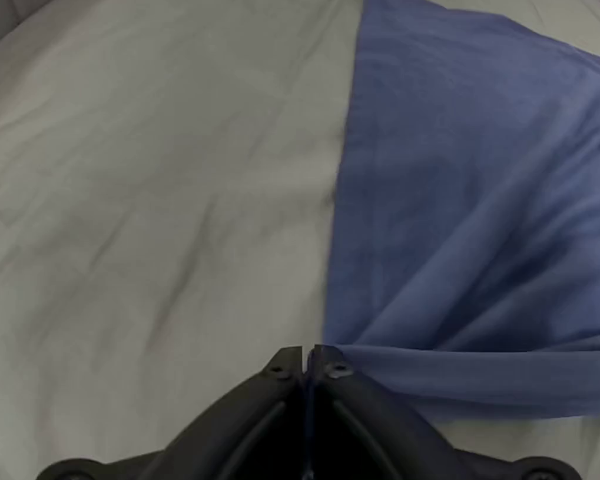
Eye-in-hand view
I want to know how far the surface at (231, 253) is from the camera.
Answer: The z-distance from the camera to the surface at (231, 253) is 0.153 m.
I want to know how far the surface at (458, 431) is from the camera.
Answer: The z-distance from the camera to the surface at (458, 431) is 0.117 m.
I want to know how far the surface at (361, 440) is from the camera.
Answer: The z-distance from the camera to the surface at (361, 440) is 0.068 m.
